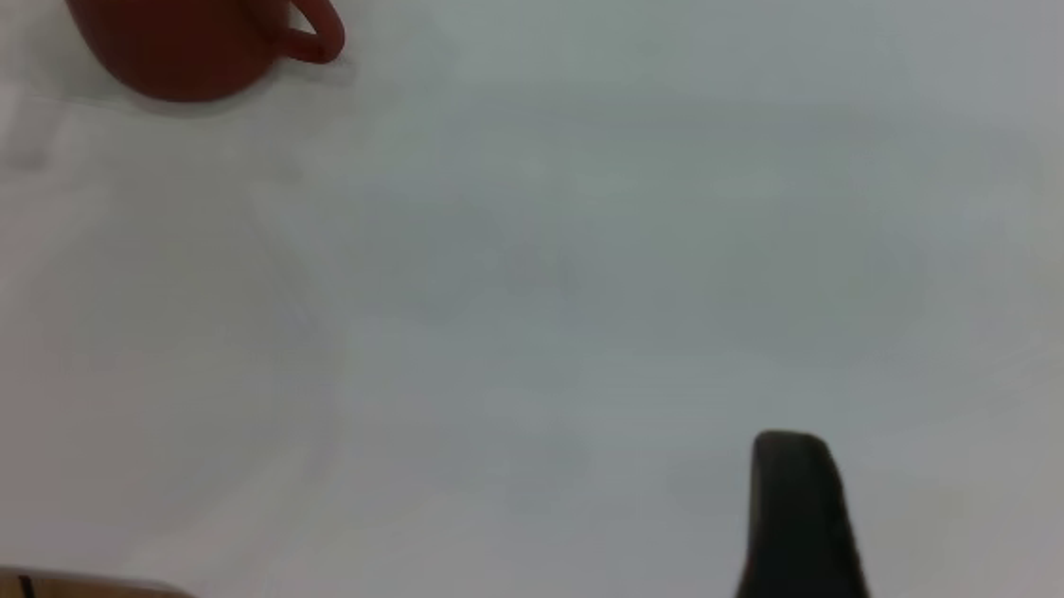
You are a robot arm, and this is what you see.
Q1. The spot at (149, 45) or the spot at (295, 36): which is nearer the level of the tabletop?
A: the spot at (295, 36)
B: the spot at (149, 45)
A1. A

